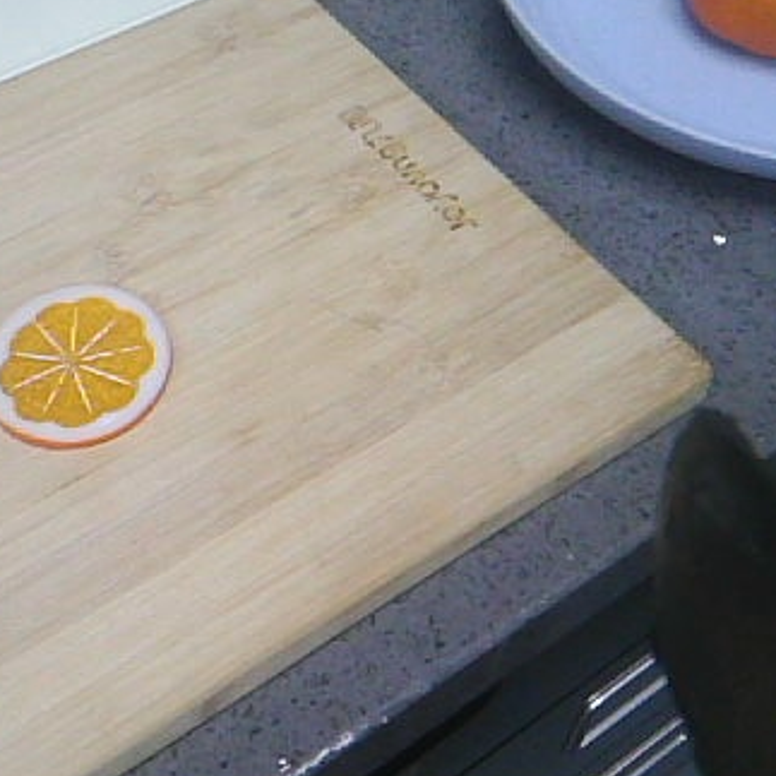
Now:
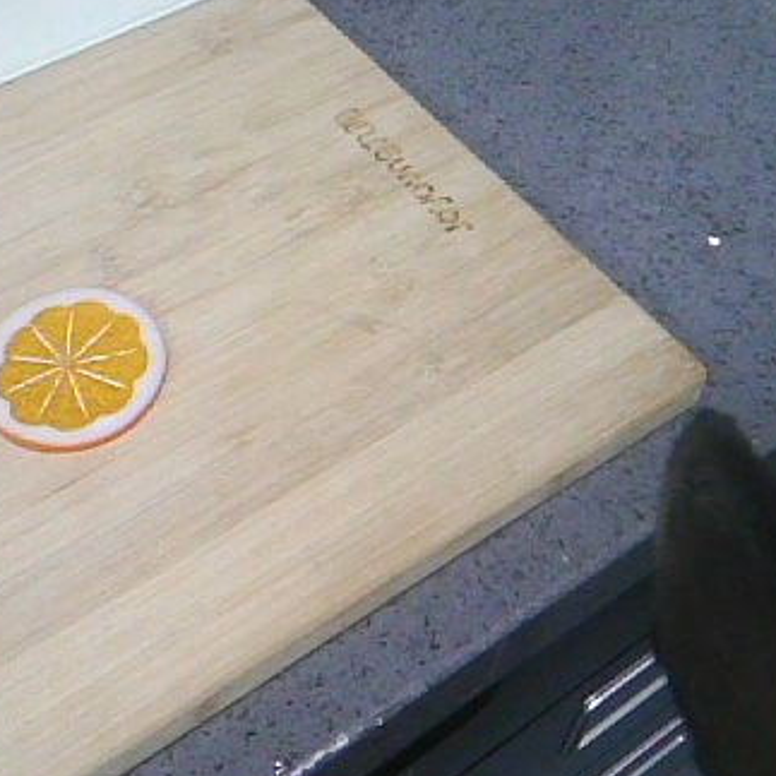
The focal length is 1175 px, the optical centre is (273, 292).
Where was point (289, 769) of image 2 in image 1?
[293, 767]
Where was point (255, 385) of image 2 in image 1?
[260, 383]
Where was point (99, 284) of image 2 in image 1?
[104, 281]
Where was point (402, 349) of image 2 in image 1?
[406, 347]
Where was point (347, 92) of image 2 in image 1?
[351, 89]
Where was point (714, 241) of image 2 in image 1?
[720, 240]
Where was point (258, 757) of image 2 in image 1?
[262, 755]
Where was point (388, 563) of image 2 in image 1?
[392, 561]
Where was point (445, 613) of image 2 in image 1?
[450, 612]
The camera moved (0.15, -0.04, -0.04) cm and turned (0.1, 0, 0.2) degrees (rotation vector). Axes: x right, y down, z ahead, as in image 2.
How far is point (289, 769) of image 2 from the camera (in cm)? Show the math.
Match in image 1: (293, 767)
Lens distortion: small
Without the rotation = (293, 767) rotated by (-0.1, 0, -0.2) degrees = (295, 769)
Shift in x = 295 - 289 = 6 px, too small to triangulate
Depth by eye: about 29.2 cm
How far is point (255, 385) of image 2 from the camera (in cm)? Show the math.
Match in image 1: (260, 383)
Lens distortion: small
Without the rotation = (260, 383) rotated by (-0.1, 0, -0.2) degrees = (260, 385)
Shift in x = 260 - 255 = 5 px, too small to triangulate
Depth by eye: about 35.3 cm
